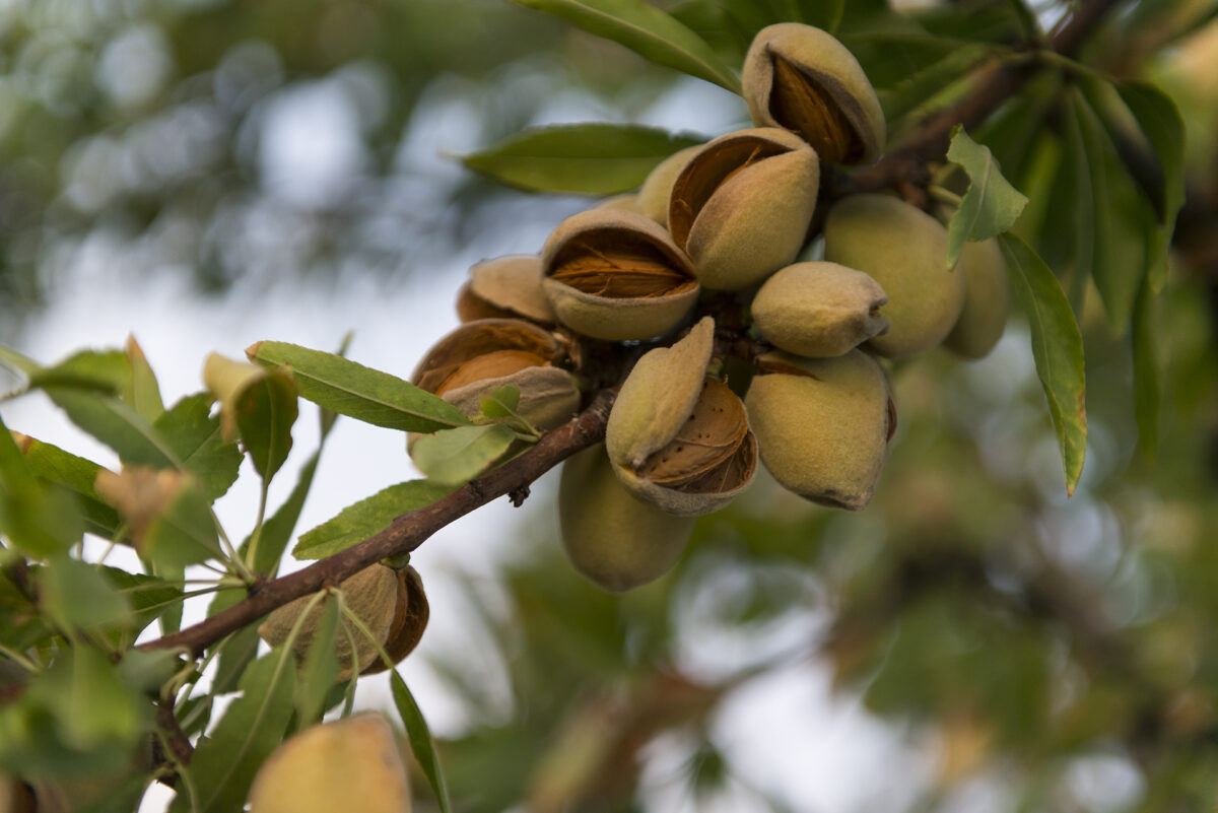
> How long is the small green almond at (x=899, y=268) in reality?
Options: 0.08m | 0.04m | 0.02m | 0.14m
0.04m
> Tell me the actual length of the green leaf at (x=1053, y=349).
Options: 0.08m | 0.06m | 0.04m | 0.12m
0.06m
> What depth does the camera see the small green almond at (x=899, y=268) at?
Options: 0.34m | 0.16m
0.34m
